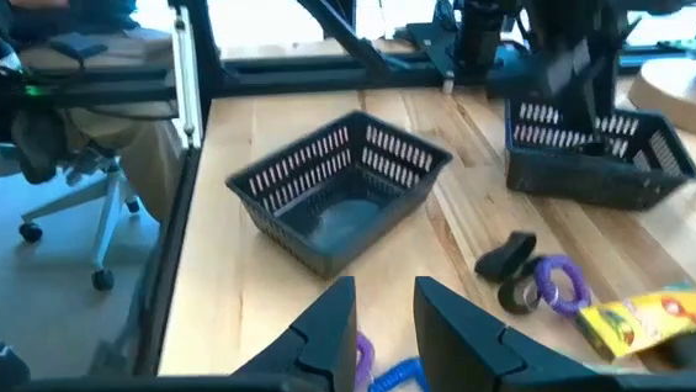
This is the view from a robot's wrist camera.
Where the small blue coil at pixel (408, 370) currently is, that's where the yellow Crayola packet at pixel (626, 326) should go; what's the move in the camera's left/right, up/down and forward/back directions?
left: 14.7 cm, down: 2.4 cm, back: 1.3 cm
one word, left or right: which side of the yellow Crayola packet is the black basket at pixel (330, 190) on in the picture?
left
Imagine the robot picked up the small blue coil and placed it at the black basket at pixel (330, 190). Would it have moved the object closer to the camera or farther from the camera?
farther
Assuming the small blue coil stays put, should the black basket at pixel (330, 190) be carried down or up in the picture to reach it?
down
